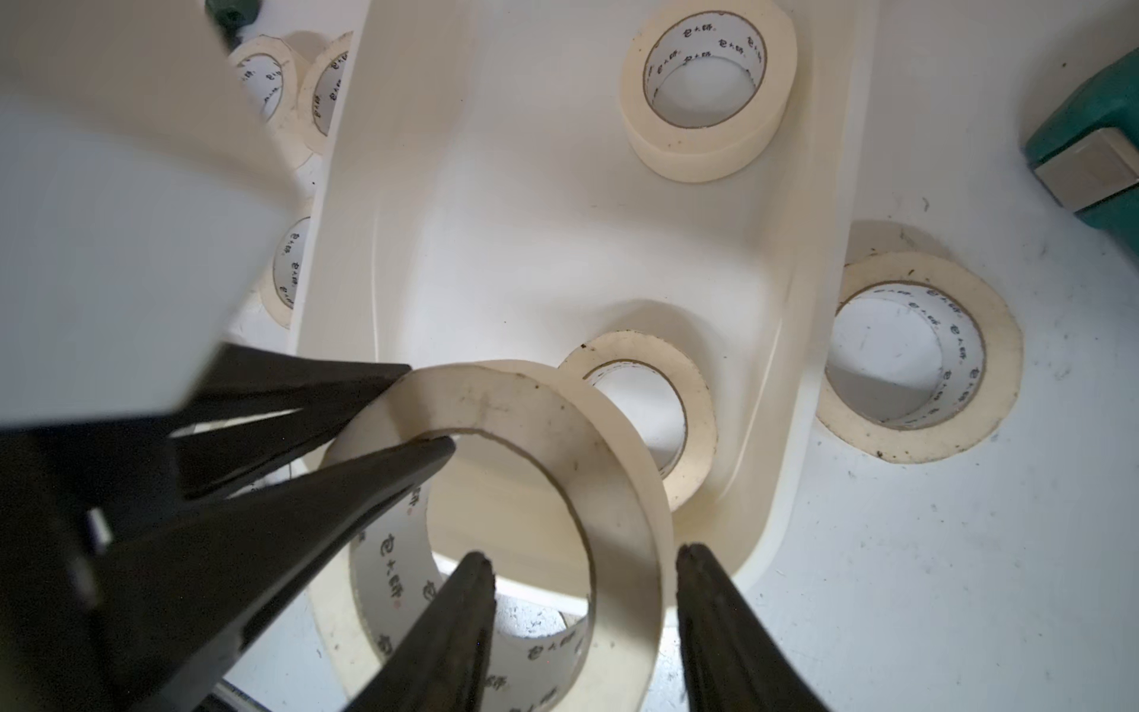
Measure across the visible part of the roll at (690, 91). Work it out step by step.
True size: about 11.3 cm
Opposite edges: (619, 91), (789, 91)
Size in the image = 789 - 619 = 170 px
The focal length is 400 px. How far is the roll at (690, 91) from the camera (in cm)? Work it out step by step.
Depth = focal length * true size / size in the image = 400 * 11.3 / 170 = 26.6 cm
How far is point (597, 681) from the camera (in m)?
0.11
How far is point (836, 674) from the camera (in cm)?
25.3
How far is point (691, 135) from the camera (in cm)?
27.3
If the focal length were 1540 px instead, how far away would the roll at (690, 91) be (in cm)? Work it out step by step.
Depth = focal length * true size / size in the image = 1540 * 11.3 / 170 = 102.4 cm
